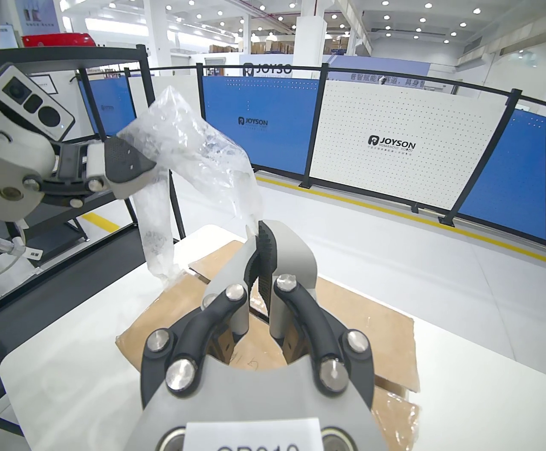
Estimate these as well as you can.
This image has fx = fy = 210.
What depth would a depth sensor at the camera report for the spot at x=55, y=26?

~2.301 meters

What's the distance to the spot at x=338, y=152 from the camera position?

~2.097 meters

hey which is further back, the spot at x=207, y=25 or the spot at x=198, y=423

The spot at x=207, y=25

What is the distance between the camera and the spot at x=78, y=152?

~0.135 meters

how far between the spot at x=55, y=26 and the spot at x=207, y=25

~3.322 meters

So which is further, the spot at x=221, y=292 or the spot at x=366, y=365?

The spot at x=221, y=292

